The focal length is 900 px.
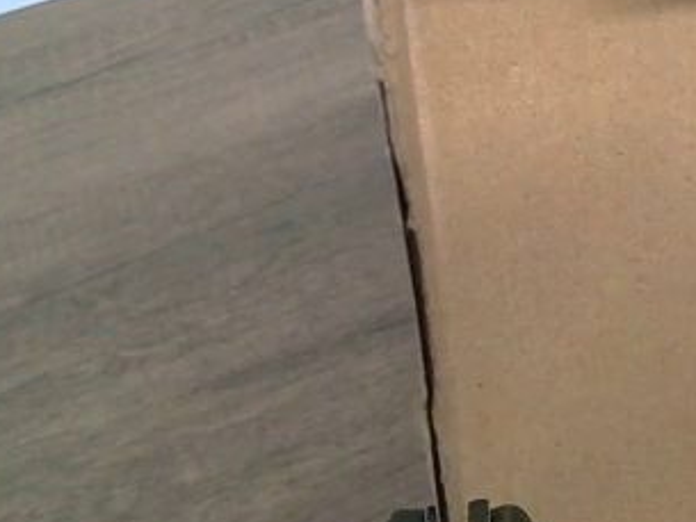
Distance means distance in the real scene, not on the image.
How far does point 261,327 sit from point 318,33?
17.9 centimetres

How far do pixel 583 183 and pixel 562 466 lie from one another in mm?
46

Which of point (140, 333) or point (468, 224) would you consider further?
point (140, 333)

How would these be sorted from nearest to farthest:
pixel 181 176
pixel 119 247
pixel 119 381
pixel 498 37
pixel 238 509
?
pixel 498 37 → pixel 238 509 → pixel 119 381 → pixel 119 247 → pixel 181 176

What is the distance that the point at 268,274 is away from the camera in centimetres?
32.2

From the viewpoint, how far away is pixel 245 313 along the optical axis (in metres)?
0.311

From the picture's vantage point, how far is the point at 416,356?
28.4cm

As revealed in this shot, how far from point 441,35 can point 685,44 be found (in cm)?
4.7

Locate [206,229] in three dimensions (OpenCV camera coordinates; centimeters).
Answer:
(-5.2, -1.2, 34.5)

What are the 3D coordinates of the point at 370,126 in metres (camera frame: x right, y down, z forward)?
(0.010, -0.056, 0.370)

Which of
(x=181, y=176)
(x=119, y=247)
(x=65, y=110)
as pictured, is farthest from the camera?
(x=65, y=110)

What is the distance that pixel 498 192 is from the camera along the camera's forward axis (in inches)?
5.20

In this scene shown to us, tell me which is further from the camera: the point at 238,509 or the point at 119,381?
the point at 119,381

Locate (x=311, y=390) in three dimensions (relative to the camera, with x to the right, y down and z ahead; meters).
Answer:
(-0.011, 0.040, 0.283)

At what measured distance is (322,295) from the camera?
310 mm

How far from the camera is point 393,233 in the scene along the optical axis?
0.324 meters

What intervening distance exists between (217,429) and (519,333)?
163 mm

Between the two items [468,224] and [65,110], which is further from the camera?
[65,110]

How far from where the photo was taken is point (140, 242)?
1.138 ft

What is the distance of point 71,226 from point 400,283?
13.7cm

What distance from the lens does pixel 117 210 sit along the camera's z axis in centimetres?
36.2

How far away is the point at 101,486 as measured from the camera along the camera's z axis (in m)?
0.274
